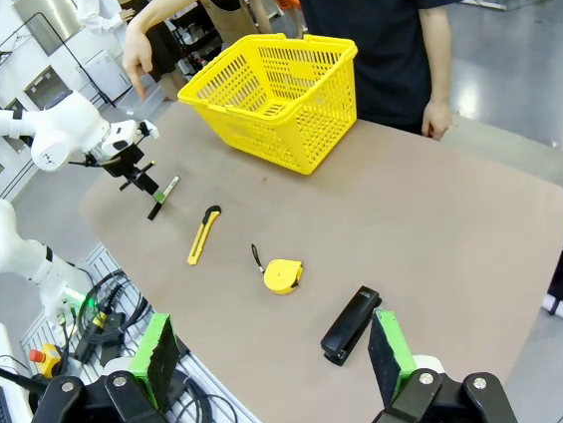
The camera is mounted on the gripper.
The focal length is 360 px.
[request] How much more depth does point x=62, y=246 have than point x=107, y=257 (m)?
[reply] I'd say 1.45 metres.
[request] What's the range from the camera to point x=315, y=207 (m)?
[reply] I'd say 0.69 metres.
[request] Quick one: point x=99, y=99 or point x=319, y=108, which is farther out from the camera?
[reply] I'd go with point x=99, y=99.
